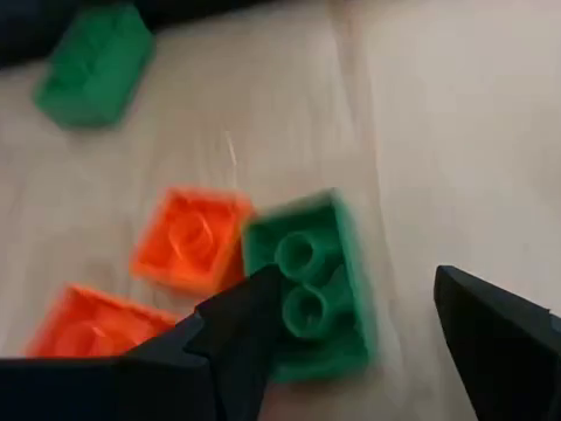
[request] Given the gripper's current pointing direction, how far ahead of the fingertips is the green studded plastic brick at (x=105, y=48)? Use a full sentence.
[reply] The remaining forward travel before the fingers are even with the green studded plastic brick at (x=105, y=48) is 10.3 cm.
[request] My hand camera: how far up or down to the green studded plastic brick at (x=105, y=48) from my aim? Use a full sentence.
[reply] In the eye-in-hand camera, the up/down gap between the gripper's aim and the green studded plastic brick at (x=105, y=48) is 6.6 cm up.
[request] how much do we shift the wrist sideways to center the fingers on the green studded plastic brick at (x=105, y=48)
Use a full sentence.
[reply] Centering the tool tip on the green studded plastic brick at (x=105, y=48) calls for a sideways translation of 11.9 cm to the left.
